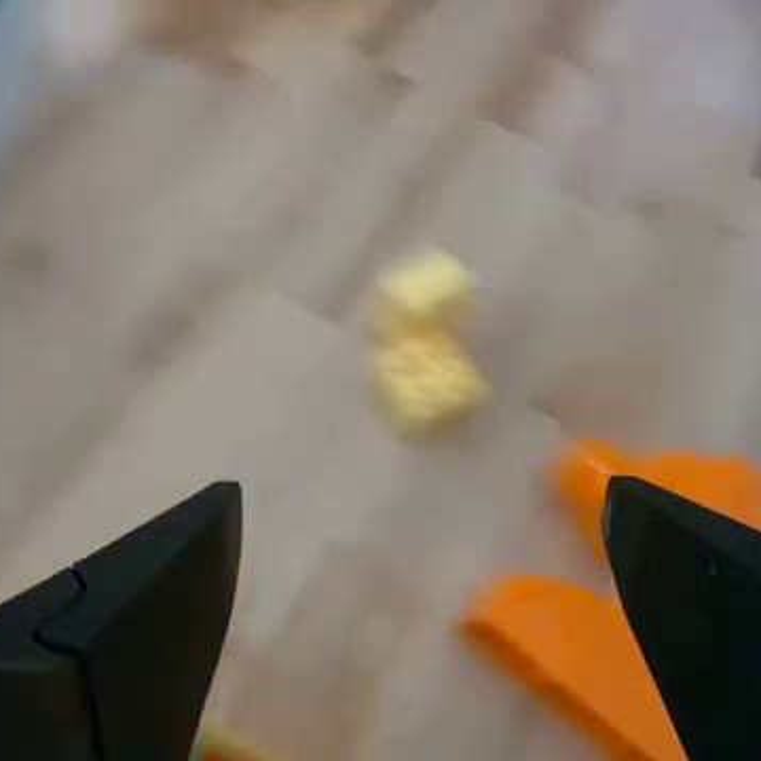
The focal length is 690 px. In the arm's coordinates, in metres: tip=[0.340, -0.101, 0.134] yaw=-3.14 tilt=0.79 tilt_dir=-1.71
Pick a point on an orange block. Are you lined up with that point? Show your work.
Orange block: pixel (721, 483)
Going straight down, the gripper lands at: (333, 616)
Error right in the image ≈ 0.136 m
Error up in the image ≈ 0.043 m
Image right, in the arm's axes = (cos(yaw), sin(yaw)) = (cos(-3.14), sin(-3.14)) = (-1.000, -0.002)
Image up, in the arm's axes = (-sin(yaw), cos(yaw)) = (0.002, -1.000)
Move = error right · image right + error up · image up = 0.136 · (-1.000, -0.002) + 0.043 · (0.002, -1.000) = (-0.136, -0.043) m
Goal = tip + move = (0.340, -0.101) + (-0.136, -0.043) = (0.204, -0.144) m
Length of the move = √((-0.136)² + (-0.043)²) = 0.143 m
Lined up (within 0.02 m)? 0.143 ≥ 0.02, so no
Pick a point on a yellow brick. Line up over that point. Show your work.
Yellow brick: pixel (430, 284)
Going straight down, the gripper lands at: (333, 616)
Error right in the image ≈ 0.033 m
Error up in the image ≈ 0.124 m
Image right, in the arm's axes = (cos(yaw), sin(yaw)) = (cos(-3.14), sin(-3.14)) = (-1.000, -0.002)
Image up, in the arm's axes = (-sin(yaw), cos(yaw)) = (0.002, -1.000)
Move = error right · image right + error up · image up = 0.033 · (-1.000, -0.002) + 0.124 · (0.002, -1.000) = (-0.033, -0.124) m
Goal = tip + move = (0.340, -0.101) + (-0.033, -0.124) = (0.307, -0.225) m
Length of the move = √((-0.033)² + (-0.124)²) = 0.128 m
Already lined up (within 0.02 m)? 0.128 ≥ 0.02, so no
